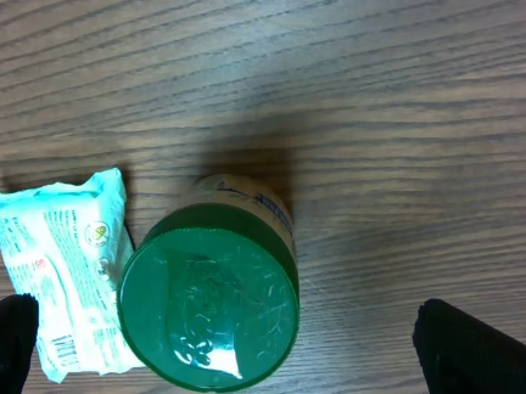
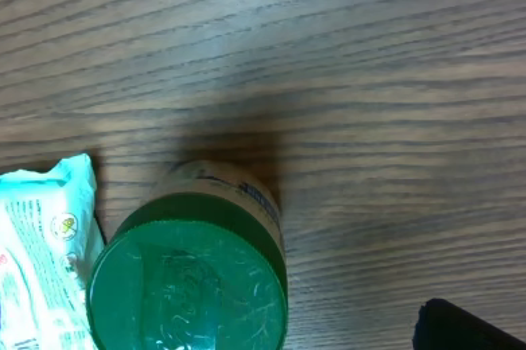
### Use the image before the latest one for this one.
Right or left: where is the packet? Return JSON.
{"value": "left"}

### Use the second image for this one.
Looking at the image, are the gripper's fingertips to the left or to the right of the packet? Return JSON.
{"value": "right"}

